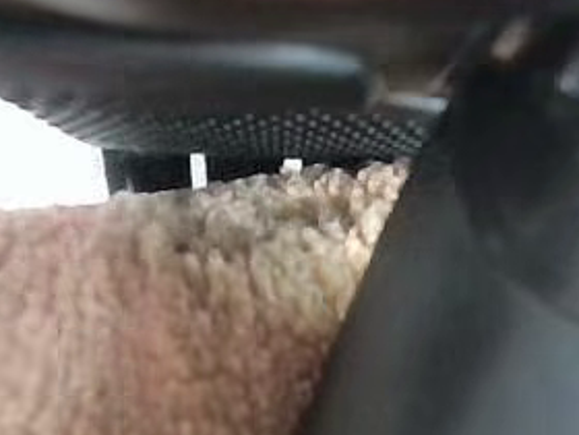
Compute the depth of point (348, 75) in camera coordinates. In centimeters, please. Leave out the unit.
6.4

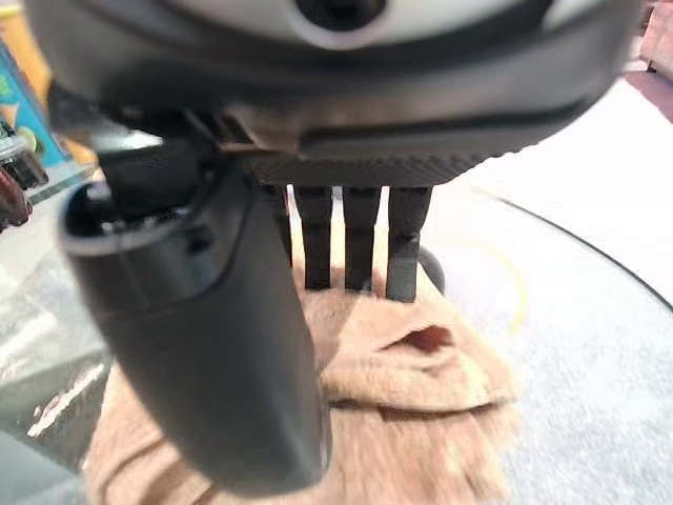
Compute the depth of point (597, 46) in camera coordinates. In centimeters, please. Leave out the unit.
4.6

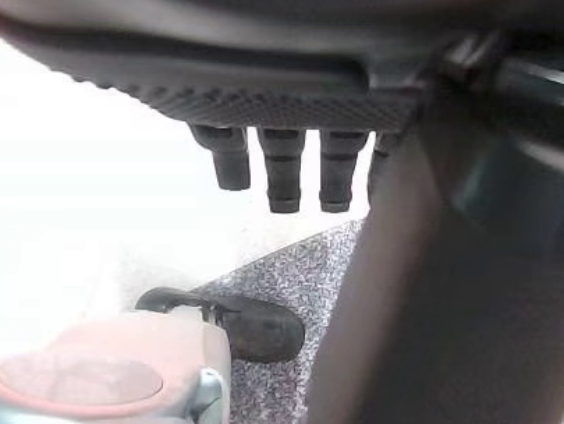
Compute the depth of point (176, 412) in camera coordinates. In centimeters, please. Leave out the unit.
19.7

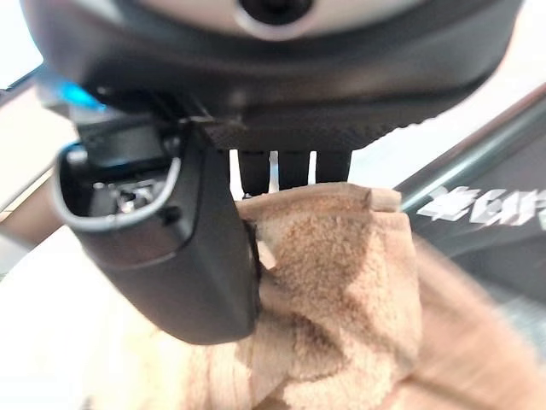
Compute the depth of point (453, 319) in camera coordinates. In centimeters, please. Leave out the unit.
11.3

